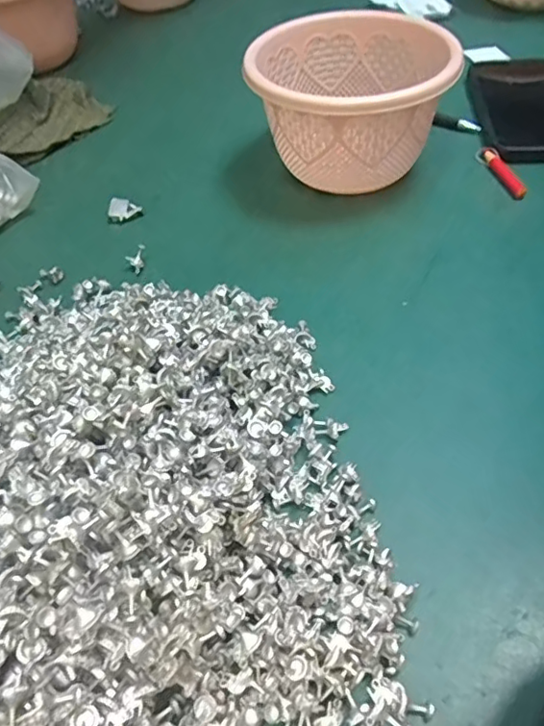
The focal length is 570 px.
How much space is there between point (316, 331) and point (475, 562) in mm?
156

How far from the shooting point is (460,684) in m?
0.224

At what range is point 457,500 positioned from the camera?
27.3cm

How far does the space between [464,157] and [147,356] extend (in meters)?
0.327

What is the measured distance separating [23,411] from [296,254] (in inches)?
8.28

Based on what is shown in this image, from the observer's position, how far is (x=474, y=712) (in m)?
0.217

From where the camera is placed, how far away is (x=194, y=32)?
2.144ft

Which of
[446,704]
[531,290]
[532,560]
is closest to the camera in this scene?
[446,704]

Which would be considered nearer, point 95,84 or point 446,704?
point 446,704

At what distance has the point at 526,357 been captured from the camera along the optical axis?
31.9 centimetres

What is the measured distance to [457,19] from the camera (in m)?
0.640

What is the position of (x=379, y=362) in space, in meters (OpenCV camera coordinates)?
(0.062, -0.001, 0.328)

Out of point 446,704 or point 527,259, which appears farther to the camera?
point 527,259

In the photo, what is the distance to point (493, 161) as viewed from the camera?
0.434 meters

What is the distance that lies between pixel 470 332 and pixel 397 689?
0.196 m

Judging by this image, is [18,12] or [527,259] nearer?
[527,259]

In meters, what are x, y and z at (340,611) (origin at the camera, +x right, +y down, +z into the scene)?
(0.028, 0.101, 0.234)

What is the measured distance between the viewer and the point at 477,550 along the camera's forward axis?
0.842ft

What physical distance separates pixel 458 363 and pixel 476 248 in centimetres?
10.0

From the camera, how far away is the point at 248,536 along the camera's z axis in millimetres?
240

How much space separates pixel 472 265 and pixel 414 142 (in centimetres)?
10.2

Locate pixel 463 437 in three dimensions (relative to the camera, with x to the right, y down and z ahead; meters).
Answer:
(0.099, 0.038, 0.294)

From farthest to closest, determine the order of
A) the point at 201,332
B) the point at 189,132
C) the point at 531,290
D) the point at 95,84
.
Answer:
the point at 95,84
the point at 189,132
the point at 531,290
the point at 201,332
